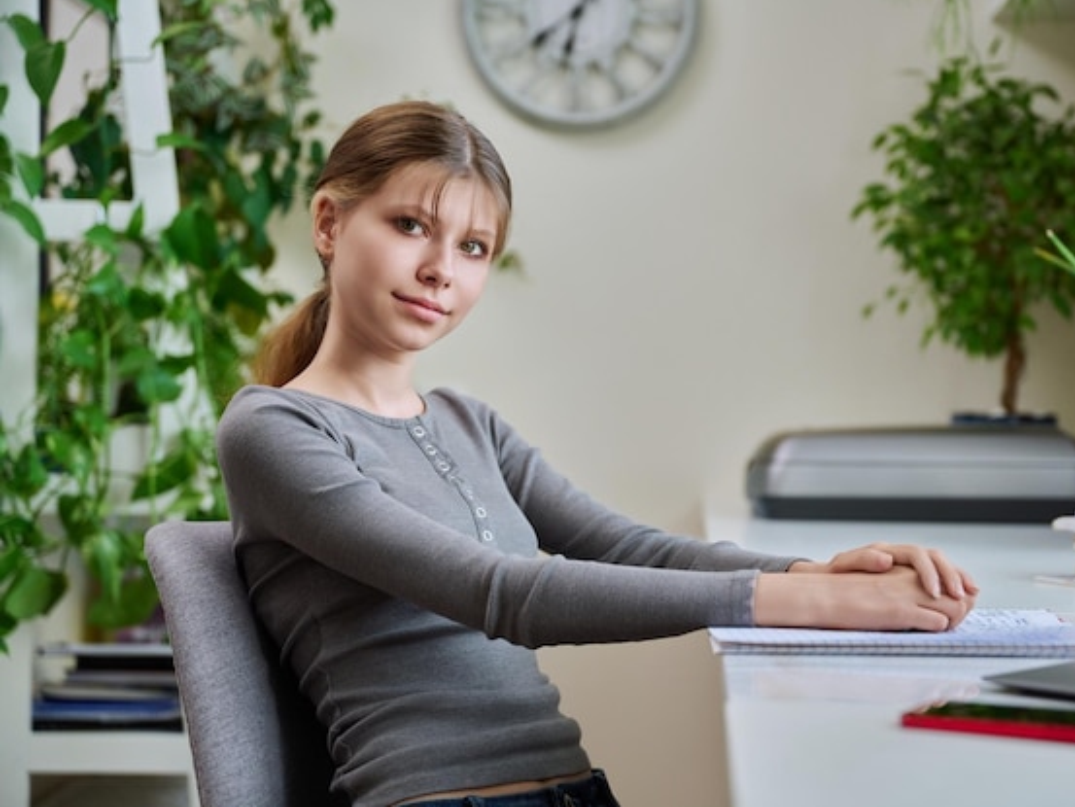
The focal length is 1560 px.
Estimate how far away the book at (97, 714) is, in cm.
233.0
